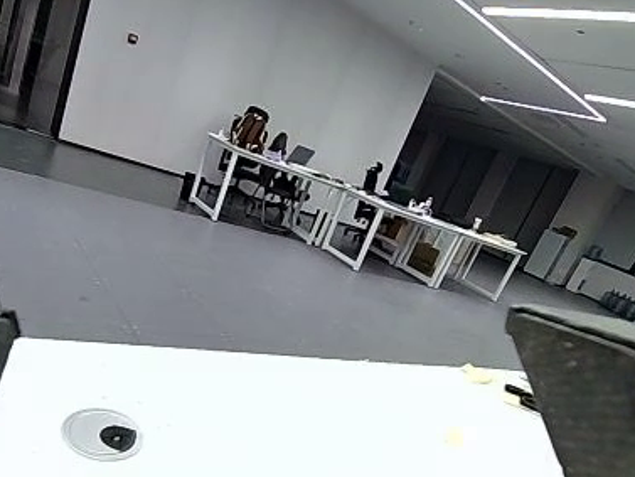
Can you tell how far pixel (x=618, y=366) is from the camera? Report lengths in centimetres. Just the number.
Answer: 6.4
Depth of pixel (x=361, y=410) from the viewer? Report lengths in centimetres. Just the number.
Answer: 56.4
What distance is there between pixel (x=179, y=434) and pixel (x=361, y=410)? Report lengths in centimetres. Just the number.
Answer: 24.4
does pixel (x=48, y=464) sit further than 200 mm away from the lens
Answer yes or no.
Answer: Yes
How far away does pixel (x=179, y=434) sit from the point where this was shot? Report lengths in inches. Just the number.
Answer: 15.2
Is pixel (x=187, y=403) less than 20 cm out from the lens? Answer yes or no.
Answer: No
